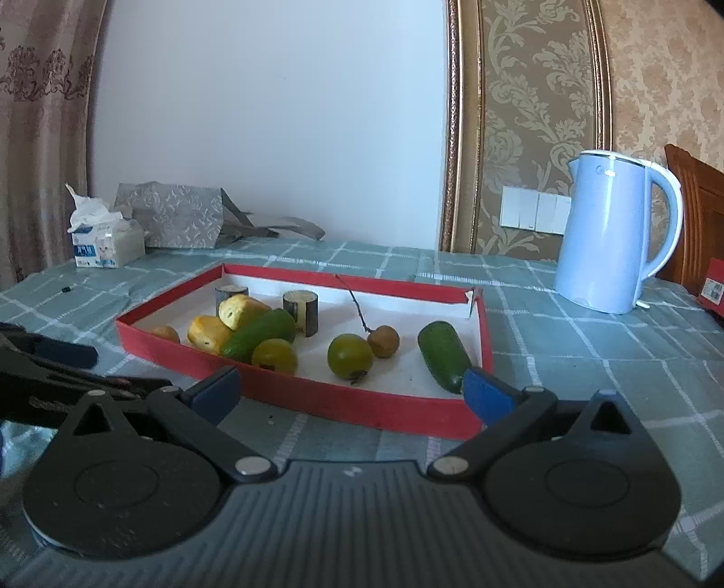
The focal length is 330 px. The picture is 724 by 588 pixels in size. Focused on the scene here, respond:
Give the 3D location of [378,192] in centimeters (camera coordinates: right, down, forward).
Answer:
(6.7, -23.0, 80.5)

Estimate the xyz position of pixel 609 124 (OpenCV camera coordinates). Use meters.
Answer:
(0.603, -0.379, 0.547)

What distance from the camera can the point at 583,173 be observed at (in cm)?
39.7

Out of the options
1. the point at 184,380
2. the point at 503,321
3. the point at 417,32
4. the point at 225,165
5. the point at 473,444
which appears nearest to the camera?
the point at 473,444

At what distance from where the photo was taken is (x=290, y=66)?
73.8 cm

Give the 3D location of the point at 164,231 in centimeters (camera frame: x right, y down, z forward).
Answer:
(-36.8, -10.8, 58.7)

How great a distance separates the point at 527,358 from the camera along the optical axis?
285mm

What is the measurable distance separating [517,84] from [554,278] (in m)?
0.442

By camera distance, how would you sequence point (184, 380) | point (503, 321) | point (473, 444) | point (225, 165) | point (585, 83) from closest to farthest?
point (473, 444) → point (184, 380) → point (503, 321) → point (585, 83) → point (225, 165)

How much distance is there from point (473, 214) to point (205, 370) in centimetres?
62.6

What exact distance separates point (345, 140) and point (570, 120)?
0.549 metres

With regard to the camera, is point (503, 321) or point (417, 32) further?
point (417, 32)

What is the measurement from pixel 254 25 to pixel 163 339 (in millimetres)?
911

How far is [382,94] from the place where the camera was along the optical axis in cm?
72.6

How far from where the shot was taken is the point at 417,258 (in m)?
0.596

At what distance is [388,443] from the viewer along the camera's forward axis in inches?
7.60

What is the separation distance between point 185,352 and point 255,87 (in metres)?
0.811

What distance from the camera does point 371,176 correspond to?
796mm

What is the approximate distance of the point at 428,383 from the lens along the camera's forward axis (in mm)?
248

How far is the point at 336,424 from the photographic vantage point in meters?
0.208

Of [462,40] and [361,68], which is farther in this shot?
[361,68]

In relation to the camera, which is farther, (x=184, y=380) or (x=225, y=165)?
(x=225, y=165)

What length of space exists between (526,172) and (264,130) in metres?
0.654
